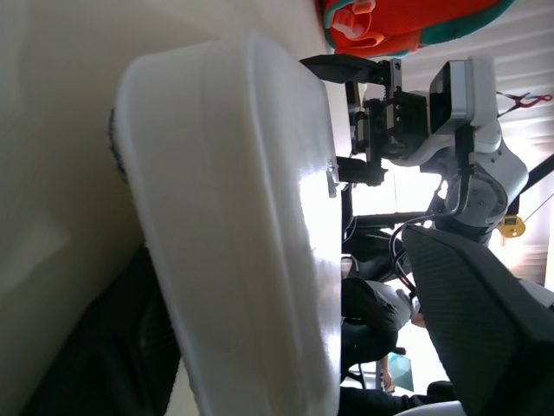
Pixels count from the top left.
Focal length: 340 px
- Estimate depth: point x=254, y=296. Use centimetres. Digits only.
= 5.7
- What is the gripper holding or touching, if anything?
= A white, rounded, box-like object, it seems.
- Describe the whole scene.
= A smooth white object with rounded edges fills the middle of a tilted close-up view, with a pale surface to its left. A white and black robot arm reaches in from the right, and something orange-red and green is at the top. Bright light comes from the background, where part of a seated person seems to be visible.
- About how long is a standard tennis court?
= A standard tennis court is about 23.77 metres (78 feet) long.
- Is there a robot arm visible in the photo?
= Yes, a white and black robot arm can be seen on the right side.
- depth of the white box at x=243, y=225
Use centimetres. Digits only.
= 5.6
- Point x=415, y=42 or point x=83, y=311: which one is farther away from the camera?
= point x=415, y=42
